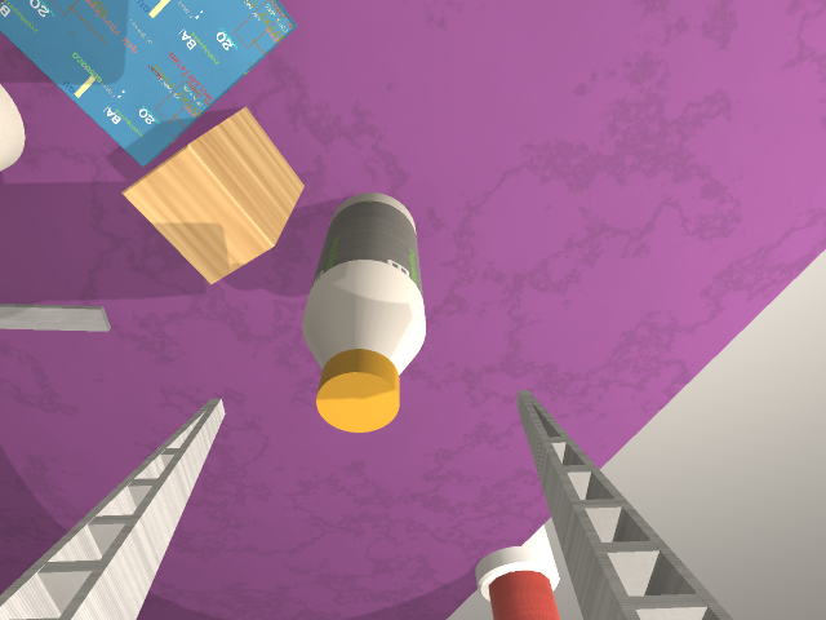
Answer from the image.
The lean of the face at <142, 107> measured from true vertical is 90°.
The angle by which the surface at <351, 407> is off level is 0°.
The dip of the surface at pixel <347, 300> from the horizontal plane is 64°.
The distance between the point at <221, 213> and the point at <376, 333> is 0.084 meters.
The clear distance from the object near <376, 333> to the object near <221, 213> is 0.023 meters.
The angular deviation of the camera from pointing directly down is 33°.
